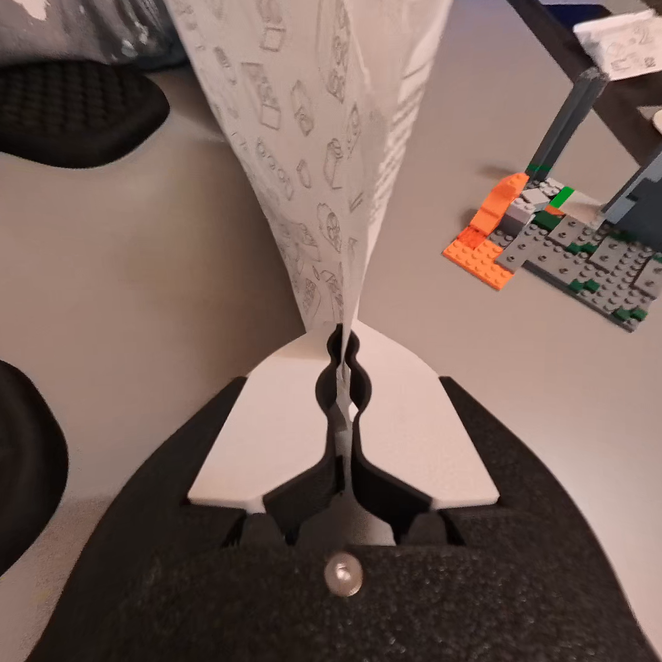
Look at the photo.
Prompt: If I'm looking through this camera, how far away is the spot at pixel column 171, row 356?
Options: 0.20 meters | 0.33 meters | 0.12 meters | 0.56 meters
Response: 0.20 meters

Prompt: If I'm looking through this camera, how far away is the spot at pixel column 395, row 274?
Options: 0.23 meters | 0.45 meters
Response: 0.23 meters

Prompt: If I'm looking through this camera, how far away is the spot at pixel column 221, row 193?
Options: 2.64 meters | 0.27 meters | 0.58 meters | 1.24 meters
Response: 0.27 meters

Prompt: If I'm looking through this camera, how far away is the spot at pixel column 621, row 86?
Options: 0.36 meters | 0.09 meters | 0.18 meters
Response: 0.36 meters

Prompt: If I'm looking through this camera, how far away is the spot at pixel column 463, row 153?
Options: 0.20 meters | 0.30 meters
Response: 0.30 meters

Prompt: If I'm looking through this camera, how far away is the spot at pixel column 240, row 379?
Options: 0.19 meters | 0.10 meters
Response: 0.10 meters

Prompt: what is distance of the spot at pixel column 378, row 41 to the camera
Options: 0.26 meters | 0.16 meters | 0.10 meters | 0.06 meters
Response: 0.06 meters

